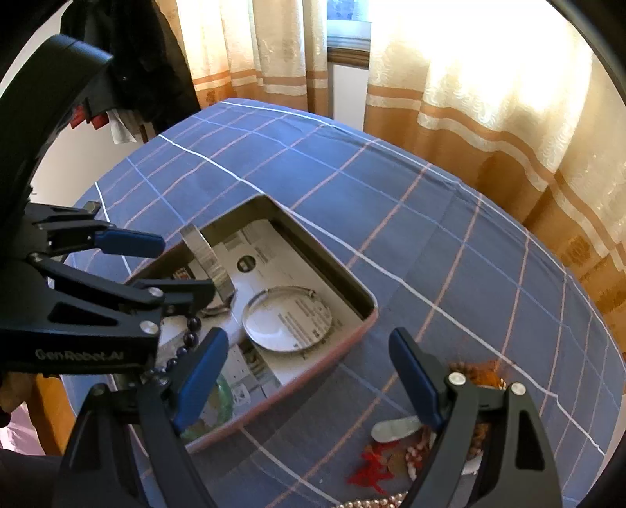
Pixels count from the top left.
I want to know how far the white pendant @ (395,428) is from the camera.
approximately 14.0 centimeters
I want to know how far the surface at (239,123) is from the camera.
approximately 38.9 centimeters
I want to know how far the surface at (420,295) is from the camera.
approximately 20.1 centimeters
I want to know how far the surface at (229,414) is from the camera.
approximately 15.2 centimeters
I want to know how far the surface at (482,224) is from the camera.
approximately 23.6 centimeters
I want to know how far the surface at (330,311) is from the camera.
approximately 19.5 centimeters
